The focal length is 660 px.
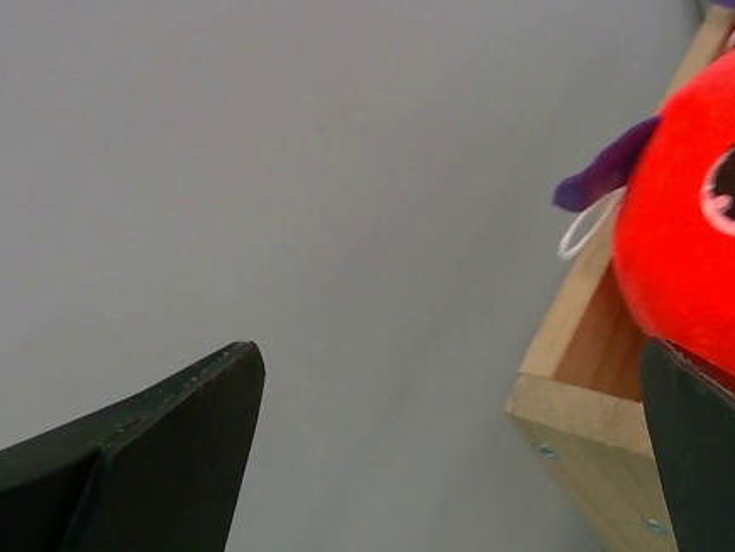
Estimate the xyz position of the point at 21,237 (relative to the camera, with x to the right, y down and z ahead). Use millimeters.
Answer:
(-148, -16, 301)

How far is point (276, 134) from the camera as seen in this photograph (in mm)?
378

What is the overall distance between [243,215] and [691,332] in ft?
0.86

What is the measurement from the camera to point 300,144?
0.39 metres

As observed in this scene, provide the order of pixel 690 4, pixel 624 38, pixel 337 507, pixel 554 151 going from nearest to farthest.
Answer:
pixel 337 507
pixel 554 151
pixel 624 38
pixel 690 4

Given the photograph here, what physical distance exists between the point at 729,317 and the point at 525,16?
43.3cm

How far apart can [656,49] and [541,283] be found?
30.8cm

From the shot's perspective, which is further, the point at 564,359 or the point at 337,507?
the point at 337,507

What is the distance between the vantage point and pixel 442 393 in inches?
19.42

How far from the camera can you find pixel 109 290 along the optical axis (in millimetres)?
327

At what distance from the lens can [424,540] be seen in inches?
19.45

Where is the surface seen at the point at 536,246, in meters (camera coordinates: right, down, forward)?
(0.144, -0.025, 0.555)

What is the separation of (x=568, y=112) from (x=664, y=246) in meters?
0.44

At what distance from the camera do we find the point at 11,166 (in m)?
0.29

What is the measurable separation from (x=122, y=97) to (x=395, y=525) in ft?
1.08

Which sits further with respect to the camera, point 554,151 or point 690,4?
point 690,4

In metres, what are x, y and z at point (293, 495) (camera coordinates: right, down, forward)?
(-0.044, 0.133, 0.410)

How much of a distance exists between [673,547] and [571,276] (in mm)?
98

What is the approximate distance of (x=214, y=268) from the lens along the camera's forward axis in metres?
0.36

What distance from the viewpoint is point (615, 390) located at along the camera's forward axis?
221mm

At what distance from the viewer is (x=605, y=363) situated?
21.6 cm

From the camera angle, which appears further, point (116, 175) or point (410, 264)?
point (410, 264)

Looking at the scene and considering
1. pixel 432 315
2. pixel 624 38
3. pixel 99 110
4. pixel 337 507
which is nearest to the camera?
pixel 99 110
